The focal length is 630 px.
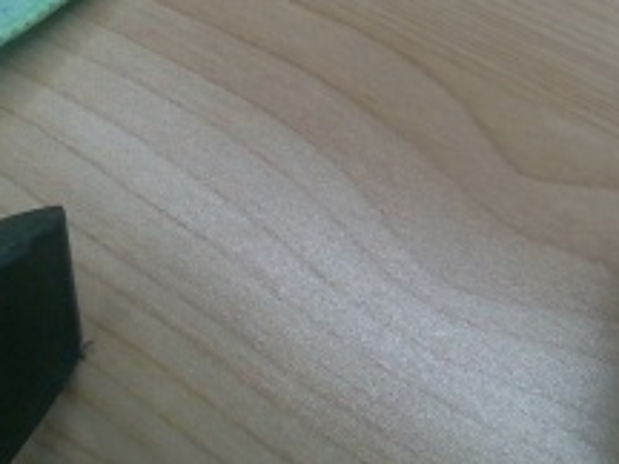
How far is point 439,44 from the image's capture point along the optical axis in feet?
0.393

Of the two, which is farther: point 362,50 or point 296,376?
point 362,50

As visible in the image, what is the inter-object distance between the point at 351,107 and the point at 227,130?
0.023 meters

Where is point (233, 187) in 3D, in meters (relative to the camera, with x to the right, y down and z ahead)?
(-0.013, -0.008, 0.110)

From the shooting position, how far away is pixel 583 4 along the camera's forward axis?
0.123 m

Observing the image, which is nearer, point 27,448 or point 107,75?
point 27,448

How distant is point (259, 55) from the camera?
0.393ft

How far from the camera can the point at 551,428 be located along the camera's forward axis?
95mm

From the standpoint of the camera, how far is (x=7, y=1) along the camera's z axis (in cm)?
12.6

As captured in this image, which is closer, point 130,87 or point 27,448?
point 27,448

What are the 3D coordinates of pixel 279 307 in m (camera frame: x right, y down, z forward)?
(-0.005, 0.012, 0.102)

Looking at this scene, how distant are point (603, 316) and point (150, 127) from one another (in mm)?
85

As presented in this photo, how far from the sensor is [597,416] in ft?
0.312

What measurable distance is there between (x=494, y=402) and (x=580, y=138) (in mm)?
50

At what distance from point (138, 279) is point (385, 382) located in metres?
0.043

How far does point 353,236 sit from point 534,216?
0.031 m

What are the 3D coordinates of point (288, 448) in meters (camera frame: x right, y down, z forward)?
(-0.003, 0.032, 0.094)

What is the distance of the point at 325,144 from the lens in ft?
0.369

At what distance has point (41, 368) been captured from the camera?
0.252ft

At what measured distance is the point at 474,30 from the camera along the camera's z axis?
121 mm

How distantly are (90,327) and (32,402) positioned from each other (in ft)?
0.087
